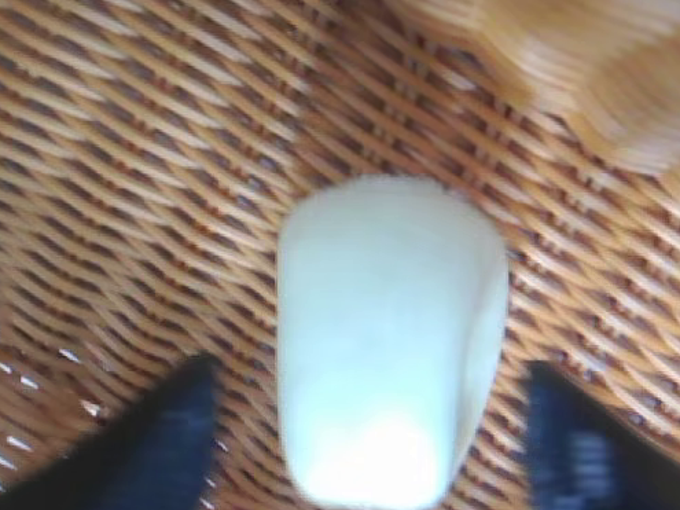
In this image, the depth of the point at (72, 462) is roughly 0.085 m.
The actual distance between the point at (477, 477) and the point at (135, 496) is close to 0.103 m.
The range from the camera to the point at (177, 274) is 0.161 m.
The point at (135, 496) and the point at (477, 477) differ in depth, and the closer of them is the point at (135, 496).
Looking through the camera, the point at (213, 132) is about 0.150 m away.
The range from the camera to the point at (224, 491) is 0.178 m.
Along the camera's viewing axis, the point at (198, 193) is 0.154 m out.
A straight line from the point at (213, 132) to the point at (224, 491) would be 0.088 m long.
